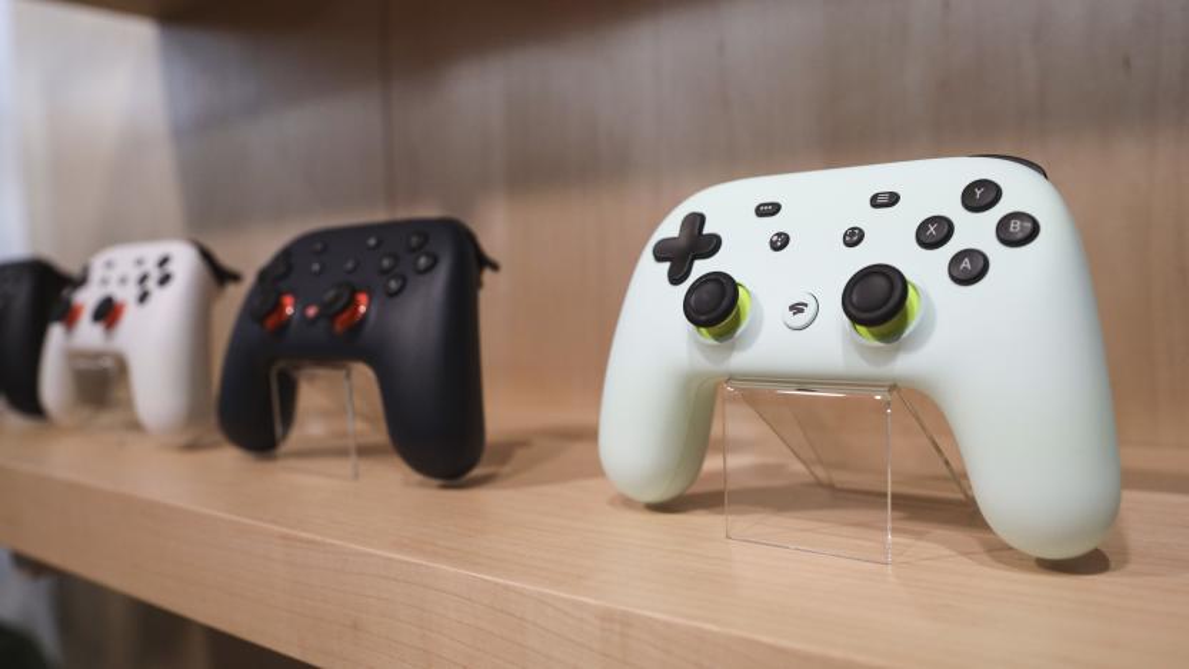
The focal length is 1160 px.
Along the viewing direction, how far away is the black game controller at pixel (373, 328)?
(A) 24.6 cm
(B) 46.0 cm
B
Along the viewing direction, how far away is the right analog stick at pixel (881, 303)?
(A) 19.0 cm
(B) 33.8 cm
B
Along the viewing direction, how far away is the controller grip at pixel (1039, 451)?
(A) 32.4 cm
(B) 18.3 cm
A
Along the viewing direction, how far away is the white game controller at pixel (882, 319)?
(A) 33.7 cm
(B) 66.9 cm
A
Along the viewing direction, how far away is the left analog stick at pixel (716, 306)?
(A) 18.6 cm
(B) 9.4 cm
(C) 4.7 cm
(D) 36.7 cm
D
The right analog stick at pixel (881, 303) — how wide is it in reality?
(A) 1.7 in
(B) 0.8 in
B
